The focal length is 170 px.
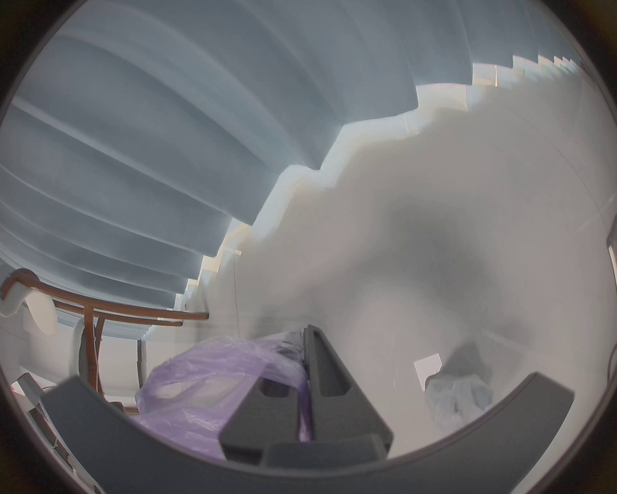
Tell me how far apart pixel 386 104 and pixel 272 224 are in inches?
13.85

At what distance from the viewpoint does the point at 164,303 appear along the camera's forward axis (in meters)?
0.652

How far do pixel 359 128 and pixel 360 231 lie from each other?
23.9 cm

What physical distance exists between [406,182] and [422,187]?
0.025 meters

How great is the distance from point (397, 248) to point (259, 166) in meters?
0.324

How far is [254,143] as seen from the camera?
303 mm

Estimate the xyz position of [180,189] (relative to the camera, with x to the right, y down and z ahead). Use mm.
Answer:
(-249, -111, 264)

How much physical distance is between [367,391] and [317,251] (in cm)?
23.4

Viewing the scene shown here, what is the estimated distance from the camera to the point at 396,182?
0.769 feet

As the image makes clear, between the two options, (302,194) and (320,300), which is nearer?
(320,300)

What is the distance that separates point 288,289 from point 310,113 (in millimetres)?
319

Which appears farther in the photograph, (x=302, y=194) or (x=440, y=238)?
(x=302, y=194)

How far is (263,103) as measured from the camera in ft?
0.640

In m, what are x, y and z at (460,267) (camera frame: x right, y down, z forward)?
(0.187, 0.025, 0.157)

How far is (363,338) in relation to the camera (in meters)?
0.208

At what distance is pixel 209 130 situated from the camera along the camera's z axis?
0.801ft

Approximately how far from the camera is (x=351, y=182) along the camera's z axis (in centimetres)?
28.6

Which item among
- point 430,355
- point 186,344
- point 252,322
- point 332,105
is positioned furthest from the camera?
point 186,344

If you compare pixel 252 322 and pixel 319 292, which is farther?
pixel 252 322

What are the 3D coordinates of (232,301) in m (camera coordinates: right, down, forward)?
(-0.204, 0.146, 0.414)

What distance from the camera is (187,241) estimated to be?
1.305 ft

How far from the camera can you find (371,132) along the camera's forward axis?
0.937 feet

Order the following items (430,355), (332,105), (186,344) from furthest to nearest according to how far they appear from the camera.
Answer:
(186,344) → (332,105) → (430,355)
